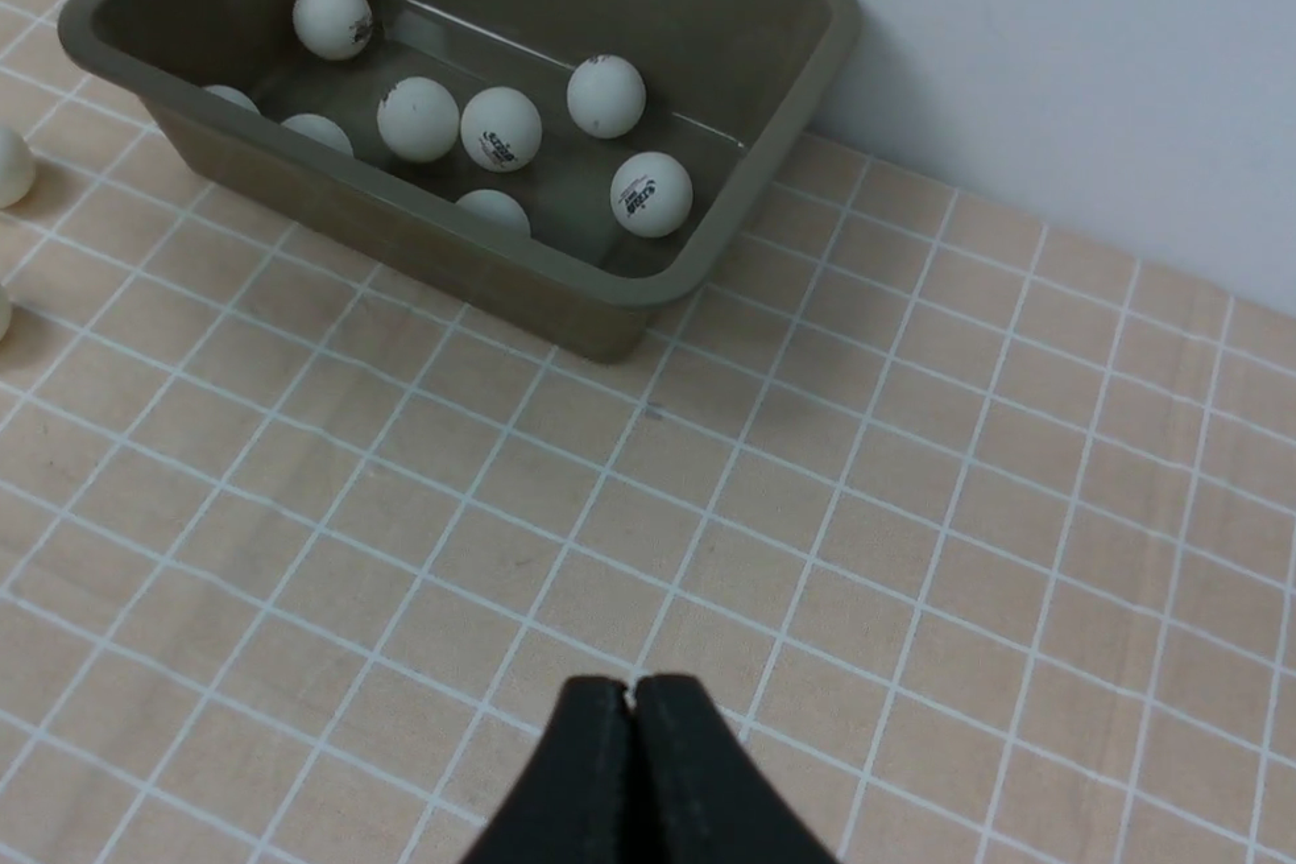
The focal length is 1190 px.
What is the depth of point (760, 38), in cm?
58.7
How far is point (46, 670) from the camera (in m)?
0.458
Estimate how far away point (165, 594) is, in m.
0.477
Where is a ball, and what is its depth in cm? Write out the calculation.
Location: (650, 180)
Endpoints: (651, 152), (651, 236)
Size in pixels = 236 − 152 = 84 px
True size ≈ 3.9 cm
Depth = focal length × true size / size in pixels = 1190 × 3.9 / 84 = 55.2 cm
